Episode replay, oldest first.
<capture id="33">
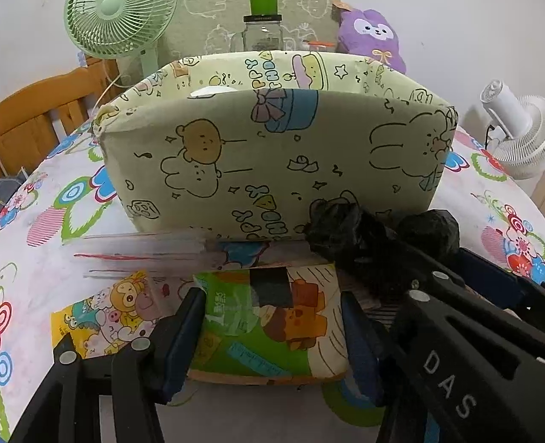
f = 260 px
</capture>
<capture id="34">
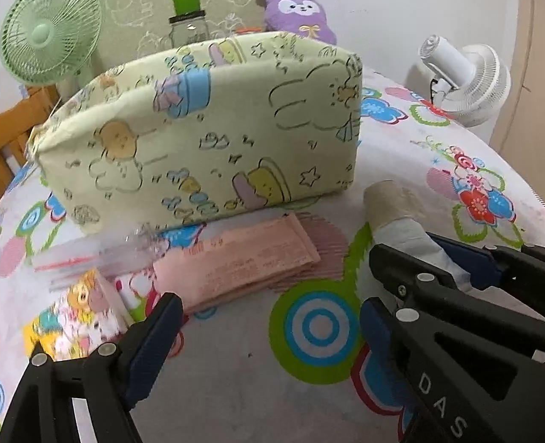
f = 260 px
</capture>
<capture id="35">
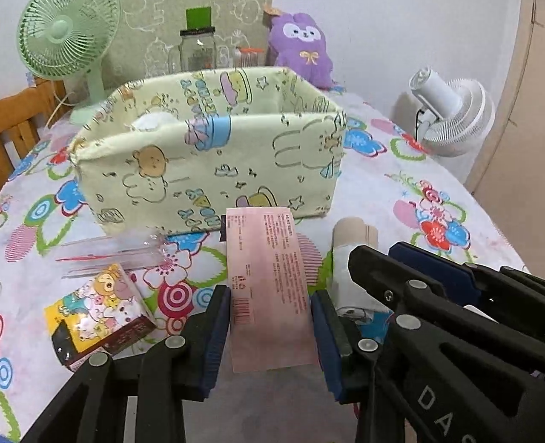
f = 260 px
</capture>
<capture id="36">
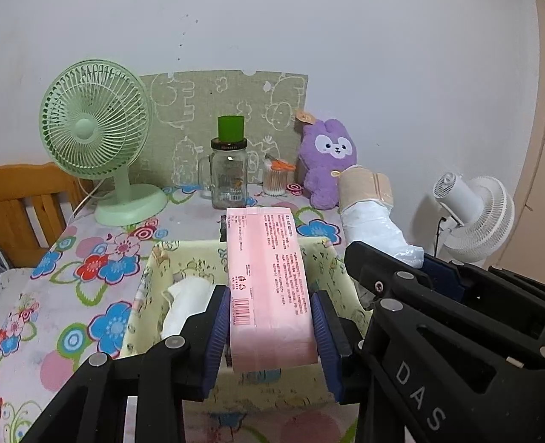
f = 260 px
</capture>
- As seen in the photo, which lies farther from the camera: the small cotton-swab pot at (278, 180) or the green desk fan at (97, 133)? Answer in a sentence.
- The small cotton-swab pot is deeper.
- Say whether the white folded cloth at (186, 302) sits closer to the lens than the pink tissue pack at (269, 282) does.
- no
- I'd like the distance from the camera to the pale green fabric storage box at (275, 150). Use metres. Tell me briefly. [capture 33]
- 0.119 m from the camera.
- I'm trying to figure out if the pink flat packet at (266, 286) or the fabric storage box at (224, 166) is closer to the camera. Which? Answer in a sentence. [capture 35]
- That's the pink flat packet.
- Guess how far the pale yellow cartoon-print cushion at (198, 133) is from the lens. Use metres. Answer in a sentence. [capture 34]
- I'd say 0.123 m.
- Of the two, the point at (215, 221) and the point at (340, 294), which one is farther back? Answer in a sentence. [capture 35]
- It's the point at (215, 221).
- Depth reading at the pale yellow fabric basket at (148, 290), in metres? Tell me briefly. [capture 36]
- Maybe 0.213 m.
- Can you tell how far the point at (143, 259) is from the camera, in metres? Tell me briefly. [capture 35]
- About 0.177 m from the camera.
